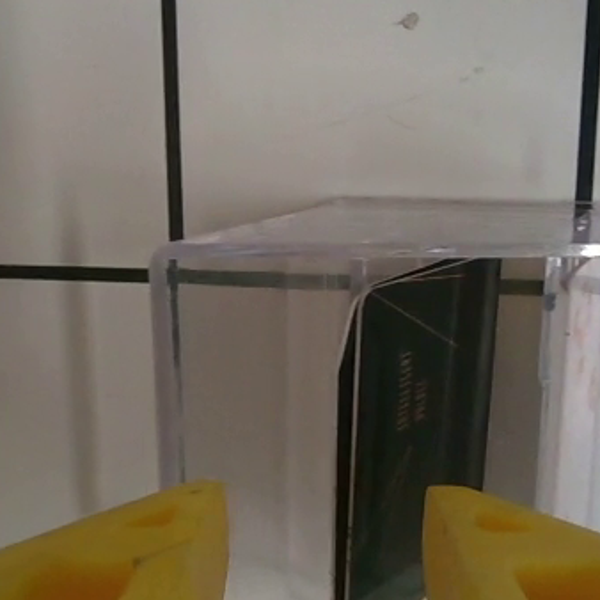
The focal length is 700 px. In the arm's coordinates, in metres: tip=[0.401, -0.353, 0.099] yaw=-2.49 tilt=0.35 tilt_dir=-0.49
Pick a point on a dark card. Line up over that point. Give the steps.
Dark card: pixel (414, 378)
Going straight down, the gripper lands at: (343, 454)
Gap right in the image ≈ 0.010 m
Gap up in the image ≈ 0.009 m
Image right, in the arm's axes = (cos(yaw), sin(yaw)) = (cos(-2.49), sin(-2.49)) = (-0.795, -0.606)
Image up, in the arm's axes = (-sin(yaw), cos(yaw)) = (0.606, -0.795)
Move = gap right × image right + gap up × image up = 0.010 × (-0.795, -0.606) + 0.009 × (0.606, -0.795) = (-0.002, -0.013) m
Goal = tip + move = (0.401, -0.353) + (-0.002, -0.013) = (0.399, -0.366) m
Length of the move = √((-0.002)² + (-0.013)²) = 0.013 m
Lined up to begin with (within 0.02 m)? 0.013 < 0.02, so yes
